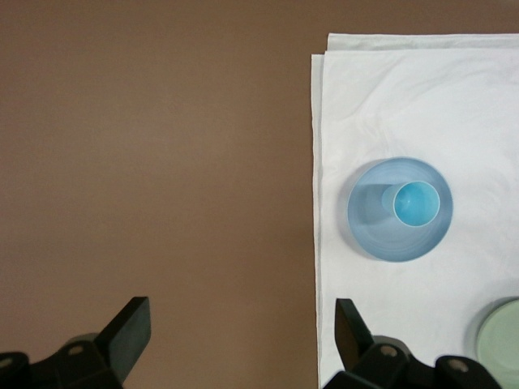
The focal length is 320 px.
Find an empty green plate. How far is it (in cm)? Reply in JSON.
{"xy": [499, 340], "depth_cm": 62.2}
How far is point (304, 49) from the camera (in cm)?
57.0
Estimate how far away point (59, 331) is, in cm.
64.3
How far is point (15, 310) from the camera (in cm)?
63.8
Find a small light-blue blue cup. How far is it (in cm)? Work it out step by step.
Pixel: (416, 203)
Edges: (382, 203), (439, 203)
Span in the image = 439 − 382 = 57 px
True span ≈ 9.3 cm
Distance = focal length × true span / span in the image = 320 × 9.3 / 57 = 52.2 cm
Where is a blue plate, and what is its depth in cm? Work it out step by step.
Pixel: (377, 236)
Edges: (339, 209), (452, 209)
Span in the image = 452 − 339 = 113 px
True span ≈ 21.1 cm
Distance = focal length × true span / span in the image = 320 × 21.1 / 113 = 59.8 cm
